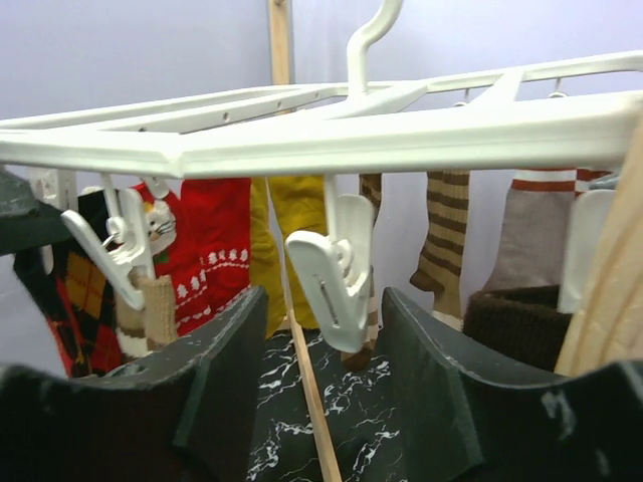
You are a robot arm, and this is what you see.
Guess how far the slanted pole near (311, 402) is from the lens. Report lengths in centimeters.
Along the camera's viewing axis, the slanted pole near (311, 402) is 58.6 cm out.
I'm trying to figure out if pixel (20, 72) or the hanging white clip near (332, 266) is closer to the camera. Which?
Depth-wise, of pixel (20, 72) and the hanging white clip near (332, 266), the nearer is the hanging white clip near (332, 266).
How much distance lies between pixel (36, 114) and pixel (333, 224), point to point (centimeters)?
The actual distance between pixel (36, 114) and pixel (333, 224) is close to 53.0 cm.
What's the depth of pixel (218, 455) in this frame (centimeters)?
Pixel (218, 455) is at a depth of 6.4 cm.
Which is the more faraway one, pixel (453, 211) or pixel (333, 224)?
Between pixel (333, 224) and pixel (453, 211), the one that lies farther from the camera is pixel (453, 211).
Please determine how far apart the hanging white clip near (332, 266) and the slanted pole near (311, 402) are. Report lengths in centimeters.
The distance separating the hanging white clip near (332, 266) and the slanted pole near (311, 402) is roughly 51.6 cm.
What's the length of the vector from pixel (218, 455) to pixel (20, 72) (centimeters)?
Measured point to point, pixel (218, 455) and pixel (20, 72) are 57.9 cm apart.
